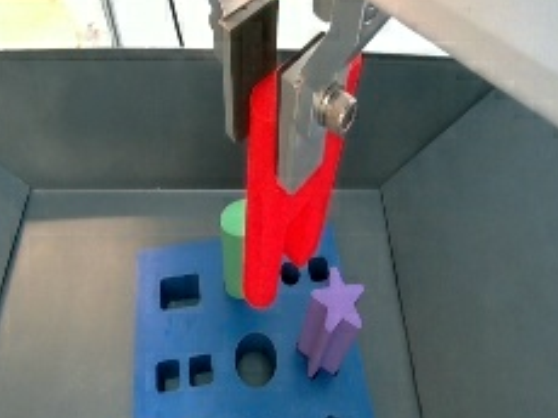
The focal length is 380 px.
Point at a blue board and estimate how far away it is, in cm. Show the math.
Position in the image: (190, 331)
Edge pixels: (137, 382), (362, 382)
Size in the image = 362 - 137 = 225 px
Real size ≈ 22.4 cm
Distance from the camera = focal length × real size / size in the image = 380 × 22.4 / 225 = 37.8 cm
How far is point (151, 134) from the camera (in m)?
0.479
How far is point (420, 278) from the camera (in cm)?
45.1
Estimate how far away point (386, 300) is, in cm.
46.9
